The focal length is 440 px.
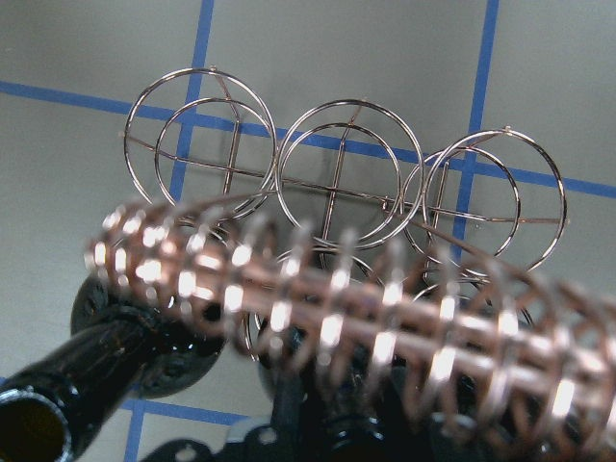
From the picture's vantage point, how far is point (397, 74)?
0.367 metres

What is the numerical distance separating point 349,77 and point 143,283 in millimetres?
264

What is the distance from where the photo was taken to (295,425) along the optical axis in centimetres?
11.6

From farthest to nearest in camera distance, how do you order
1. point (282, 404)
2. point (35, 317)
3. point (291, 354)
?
point (35, 317)
point (291, 354)
point (282, 404)

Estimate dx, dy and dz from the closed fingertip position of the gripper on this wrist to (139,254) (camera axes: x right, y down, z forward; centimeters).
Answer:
(-7.4, -5.1, 0.2)

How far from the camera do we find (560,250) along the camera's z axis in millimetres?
371

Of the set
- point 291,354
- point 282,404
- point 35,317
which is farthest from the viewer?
point 35,317

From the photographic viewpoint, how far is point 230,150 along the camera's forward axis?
36.1 cm

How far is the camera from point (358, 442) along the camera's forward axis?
0.381 ft

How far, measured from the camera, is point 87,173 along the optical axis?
1.187 ft

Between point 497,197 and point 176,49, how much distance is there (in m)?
0.290

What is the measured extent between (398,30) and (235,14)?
0.444 ft

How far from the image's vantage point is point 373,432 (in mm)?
118

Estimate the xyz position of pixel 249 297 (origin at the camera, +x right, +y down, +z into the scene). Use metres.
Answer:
(-0.021, 0.023, 0.144)

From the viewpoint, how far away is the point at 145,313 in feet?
0.584

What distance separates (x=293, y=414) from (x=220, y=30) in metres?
0.330

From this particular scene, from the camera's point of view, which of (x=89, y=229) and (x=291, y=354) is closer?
(x=291, y=354)

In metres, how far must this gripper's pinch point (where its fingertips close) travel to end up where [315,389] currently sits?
0.024

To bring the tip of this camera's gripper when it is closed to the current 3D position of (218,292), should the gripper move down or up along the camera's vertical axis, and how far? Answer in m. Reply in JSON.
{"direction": "up", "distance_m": 0.039}

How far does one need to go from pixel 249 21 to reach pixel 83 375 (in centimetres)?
31.8

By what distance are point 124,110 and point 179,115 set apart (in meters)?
0.045

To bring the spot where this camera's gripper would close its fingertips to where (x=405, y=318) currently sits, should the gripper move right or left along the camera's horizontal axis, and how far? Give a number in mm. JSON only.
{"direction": "right", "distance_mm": 19}

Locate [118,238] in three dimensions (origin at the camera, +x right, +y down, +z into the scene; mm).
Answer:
(-76, 4, 173)

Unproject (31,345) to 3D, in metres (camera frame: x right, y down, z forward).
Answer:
(-0.230, 0.095, 0.361)

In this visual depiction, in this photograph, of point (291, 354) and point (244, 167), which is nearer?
point (291, 354)

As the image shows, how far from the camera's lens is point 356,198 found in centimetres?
36.5
